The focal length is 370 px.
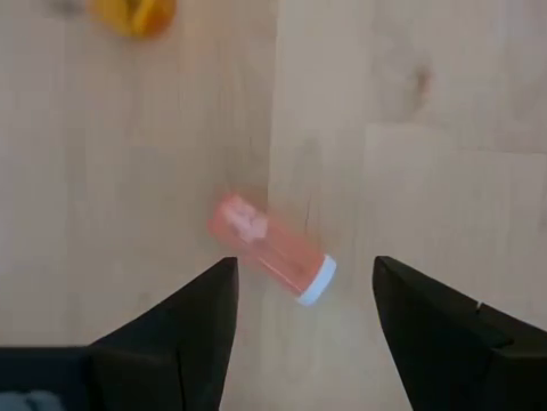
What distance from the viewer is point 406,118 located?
0.593ft

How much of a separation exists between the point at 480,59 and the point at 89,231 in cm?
21.2

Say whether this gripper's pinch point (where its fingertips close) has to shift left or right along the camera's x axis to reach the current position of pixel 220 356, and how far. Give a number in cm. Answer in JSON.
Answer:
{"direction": "left", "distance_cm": 2.2}

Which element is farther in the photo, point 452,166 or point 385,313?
point 452,166

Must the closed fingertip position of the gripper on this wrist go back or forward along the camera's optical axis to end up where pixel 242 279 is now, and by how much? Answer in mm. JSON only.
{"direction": "forward", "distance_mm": 83}

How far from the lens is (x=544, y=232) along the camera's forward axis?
0.614 feet

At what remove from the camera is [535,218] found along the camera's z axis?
0.611 ft

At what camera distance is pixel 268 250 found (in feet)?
0.579

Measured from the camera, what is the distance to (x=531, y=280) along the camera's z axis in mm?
190

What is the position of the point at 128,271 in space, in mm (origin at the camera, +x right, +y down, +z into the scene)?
(-77, 35, 193)

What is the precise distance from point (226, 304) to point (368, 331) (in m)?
0.133

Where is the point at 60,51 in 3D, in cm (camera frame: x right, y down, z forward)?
(-10.4, -7.5, 17.8)

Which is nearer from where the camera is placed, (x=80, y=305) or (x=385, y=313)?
(x=385, y=313)

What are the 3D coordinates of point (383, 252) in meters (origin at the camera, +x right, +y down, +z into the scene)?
(0.056, 0.024, 0.189)

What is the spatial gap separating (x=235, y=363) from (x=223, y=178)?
10.0cm

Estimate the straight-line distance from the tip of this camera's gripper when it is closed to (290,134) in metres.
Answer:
0.091

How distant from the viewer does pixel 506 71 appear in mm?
177

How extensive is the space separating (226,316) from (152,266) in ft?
0.388

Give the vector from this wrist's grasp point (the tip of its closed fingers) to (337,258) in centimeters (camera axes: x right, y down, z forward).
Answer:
(2.4, 0.8, 8.1)

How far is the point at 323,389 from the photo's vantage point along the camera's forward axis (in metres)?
0.200

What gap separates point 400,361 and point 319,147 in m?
0.116

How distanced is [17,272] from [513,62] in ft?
0.894

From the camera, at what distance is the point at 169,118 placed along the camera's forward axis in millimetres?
182

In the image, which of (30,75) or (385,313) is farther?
(30,75)

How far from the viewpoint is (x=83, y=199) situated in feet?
0.616
